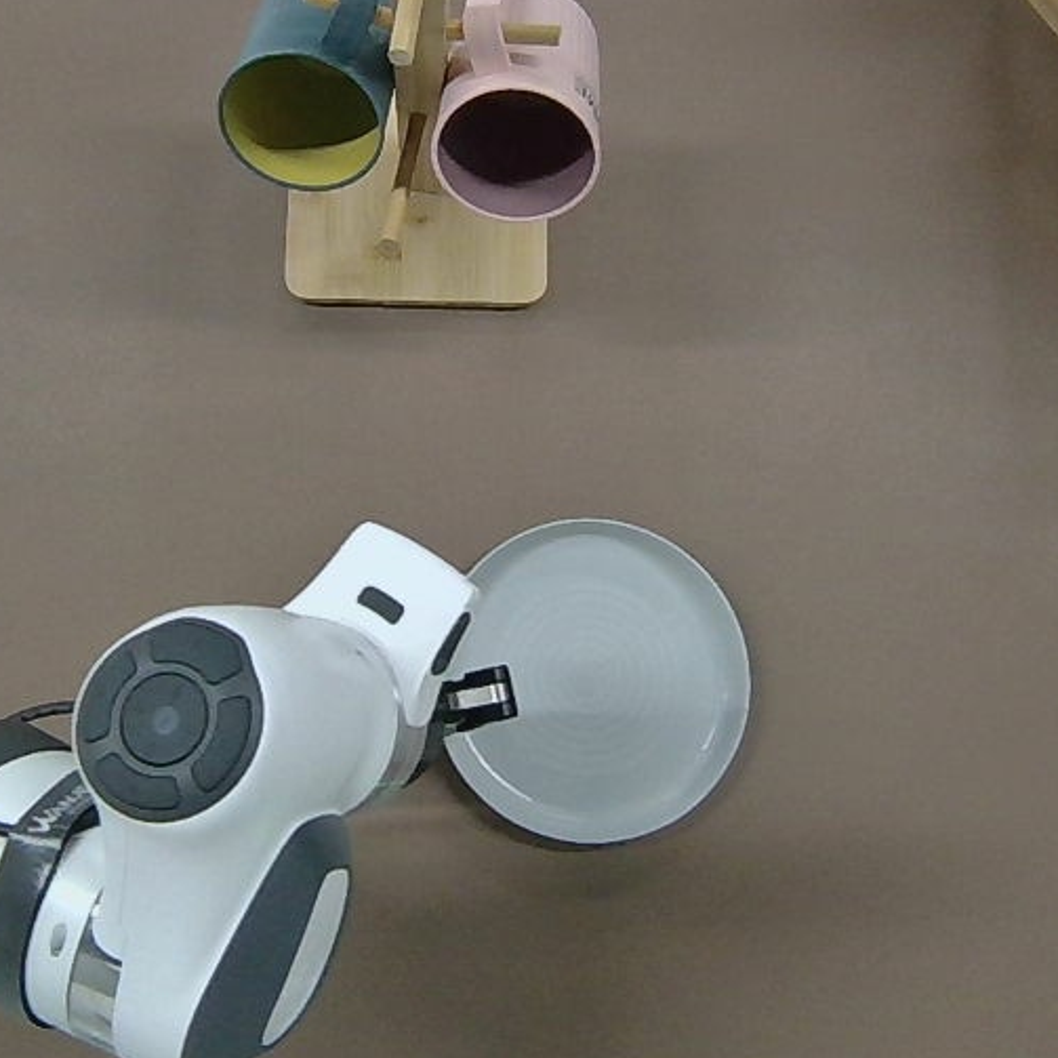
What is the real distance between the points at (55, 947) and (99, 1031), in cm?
3.4
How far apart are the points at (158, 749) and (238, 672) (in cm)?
3.7
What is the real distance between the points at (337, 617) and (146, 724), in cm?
15.0
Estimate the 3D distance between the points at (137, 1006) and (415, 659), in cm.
18.2
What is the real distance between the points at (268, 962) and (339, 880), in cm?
4.6
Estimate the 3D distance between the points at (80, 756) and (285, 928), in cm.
9.8
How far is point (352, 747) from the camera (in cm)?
56.2
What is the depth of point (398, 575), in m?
0.647
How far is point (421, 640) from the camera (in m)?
0.634
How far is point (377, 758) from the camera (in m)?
0.602
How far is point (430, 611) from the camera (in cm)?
64.0
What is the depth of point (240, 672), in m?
0.505
